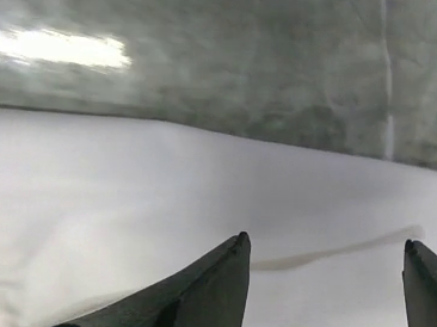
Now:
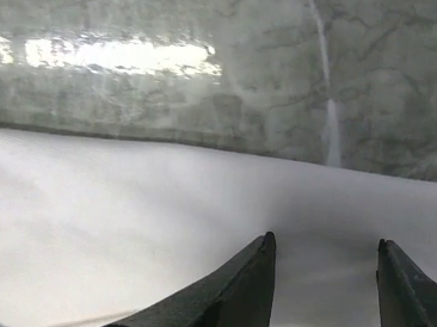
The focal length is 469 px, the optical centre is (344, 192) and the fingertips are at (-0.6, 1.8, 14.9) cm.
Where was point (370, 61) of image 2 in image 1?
[419, 88]
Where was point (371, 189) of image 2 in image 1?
[410, 179]
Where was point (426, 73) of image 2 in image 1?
out of view
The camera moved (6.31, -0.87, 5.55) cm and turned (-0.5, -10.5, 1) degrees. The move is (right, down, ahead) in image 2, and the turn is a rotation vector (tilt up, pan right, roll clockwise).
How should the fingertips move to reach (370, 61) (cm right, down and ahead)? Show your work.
Same point in image 1: (419, 88)
Lens distortion: small
Corrected for the turn = (419, 88) rotated by (0.5, 10.5, -1) degrees = (509, 76)
Shift in x = 509 - 370 = 139 px
Pixels from centre = 509 - 344 = 165 px
Depth = (focal length * move right - pixels from centre * move ahead) / shift = (469 * 6.31 - 165 * 5.55) / 139 = (2959.39 - 915.75) / 139 = 2043.64 / 139 = 14.7 cm
Right of the camera = (x - centre x) * depth / focal length = (370 - 344) * 14.7 / 469 = 0.8 cm
Down from the camera = (y - centre y) * depth / focal length = (61 - 192) * 14.7 / 469 = -4.1 cm
Offset = (right, down, depth) - fingertips = (0.8, -4.1, 14.7) - (-0.6, 1.8, 14.9) = (1.4, -5.9, -0.2) cm
Between the fingers? no
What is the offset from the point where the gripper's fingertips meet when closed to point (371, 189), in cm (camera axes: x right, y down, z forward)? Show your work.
Same point in image 1: (410, 179)
Lens distortion: small
Corrected for the turn = (410, 179) rotated by (0.5, 10.5, -1) degrees = (501, 172)
Shift in x = 501 - 371 = 130 px
Pixels from centre = 501 - 344 = 157 px
Depth = (focal length * move right - pixels from centre * move ahead) / shift = (469 * 6.31 - 157 * 5.55) / 130 = (2959.39 - 871.35) / 130 = 2088.04 / 130 = 16.1 cm
Right of the camera = (x - centre x) * depth / focal length = (371 - 344) * 16.1 / 469 = 0.9 cm
Down from the camera = (y - centre y) * depth / focal length = (189 - 192) * 16.1 / 469 = -0.1 cm
Offset = (right, down, depth) - fingertips = (0.9, -0.1, 16.1) - (-0.6, 1.8, 14.9) = (1.5, -1.9, 1.2) cm
Between the fingers? no
